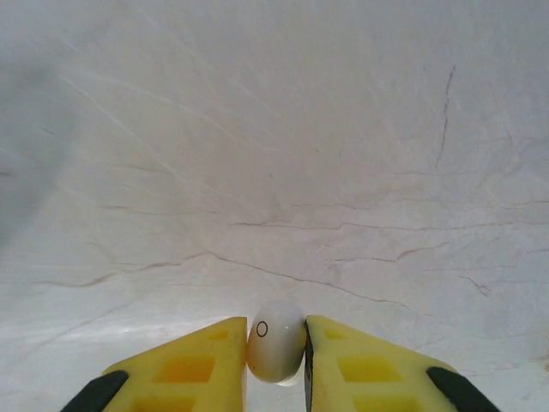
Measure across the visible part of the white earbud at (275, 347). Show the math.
Physical size ≈ 2.0 cm
Edge pixels: (271, 382), (281, 301)
Apparent size = √((281 − 271)² + (382 − 301)²) = 82 px
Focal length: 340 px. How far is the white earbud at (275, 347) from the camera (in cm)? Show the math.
Depth = focal length × physical size / apparent size = 340 × 2.0 / 82 = 8.3 cm
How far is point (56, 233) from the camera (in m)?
0.133
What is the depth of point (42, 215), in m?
0.131
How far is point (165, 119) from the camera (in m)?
0.134
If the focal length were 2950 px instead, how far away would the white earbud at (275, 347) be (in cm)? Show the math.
Depth = focal length × physical size / apparent size = 2950 × 2.0 / 82 = 72.0 cm
